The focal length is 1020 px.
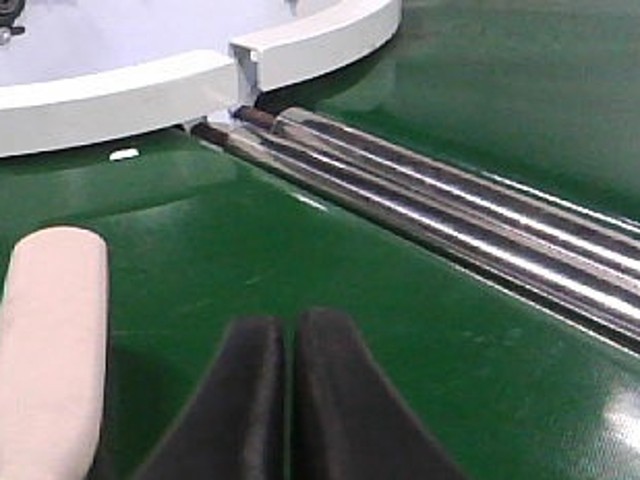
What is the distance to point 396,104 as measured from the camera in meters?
0.72

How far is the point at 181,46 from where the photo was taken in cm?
113.4

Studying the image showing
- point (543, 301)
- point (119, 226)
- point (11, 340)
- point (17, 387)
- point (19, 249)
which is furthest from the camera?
point (119, 226)

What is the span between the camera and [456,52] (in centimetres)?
82.7

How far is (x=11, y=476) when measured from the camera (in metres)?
0.28

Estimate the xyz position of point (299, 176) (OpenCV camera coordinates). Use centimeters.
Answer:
(-1.2, -3.7, 60.6)

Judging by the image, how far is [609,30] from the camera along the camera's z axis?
0.87 m

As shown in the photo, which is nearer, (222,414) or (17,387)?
(222,414)

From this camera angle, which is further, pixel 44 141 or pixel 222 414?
pixel 44 141

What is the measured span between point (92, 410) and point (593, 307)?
0.25 metres

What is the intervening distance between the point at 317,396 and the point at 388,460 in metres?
0.01

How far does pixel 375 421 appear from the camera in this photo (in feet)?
0.30

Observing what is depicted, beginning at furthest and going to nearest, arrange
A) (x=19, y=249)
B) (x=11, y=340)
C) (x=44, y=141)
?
(x=44, y=141), (x=19, y=249), (x=11, y=340)

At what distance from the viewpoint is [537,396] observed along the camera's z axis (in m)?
0.41

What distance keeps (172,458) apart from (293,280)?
0.41 metres

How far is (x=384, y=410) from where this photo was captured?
96 mm

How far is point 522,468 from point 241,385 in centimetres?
29.6

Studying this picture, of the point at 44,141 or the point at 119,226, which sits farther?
the point at 44,141

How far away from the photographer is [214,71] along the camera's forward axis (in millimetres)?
667

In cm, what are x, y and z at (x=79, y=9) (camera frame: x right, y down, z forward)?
(-27.1, -26.1, 112.8)

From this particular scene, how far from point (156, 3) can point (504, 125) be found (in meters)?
0.58

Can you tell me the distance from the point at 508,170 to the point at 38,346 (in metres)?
0.35

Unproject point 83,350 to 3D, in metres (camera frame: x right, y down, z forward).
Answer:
(-0.078, 0.037, 0.343)
